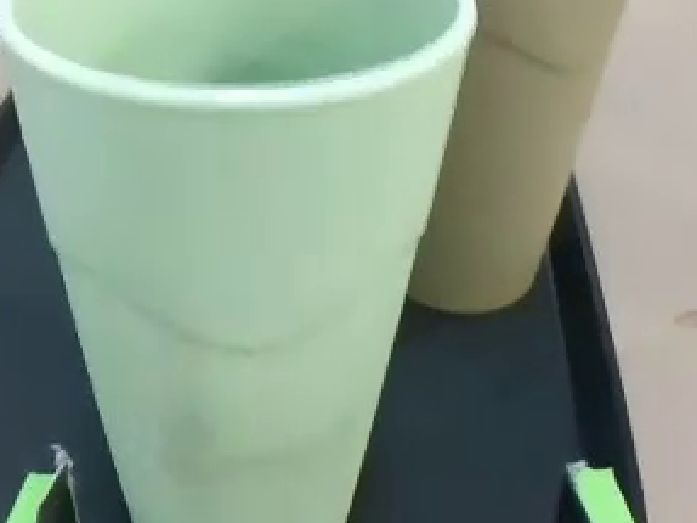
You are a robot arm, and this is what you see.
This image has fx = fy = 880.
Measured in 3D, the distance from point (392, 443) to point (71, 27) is 16.5 centimeters.
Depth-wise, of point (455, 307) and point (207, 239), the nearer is point (207, 239).
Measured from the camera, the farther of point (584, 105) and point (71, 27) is point (584, 105).
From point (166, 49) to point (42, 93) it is 6.8 centimeters.
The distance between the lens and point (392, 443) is 27.6 centimeters.
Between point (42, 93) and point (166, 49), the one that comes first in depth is point (42, 93).
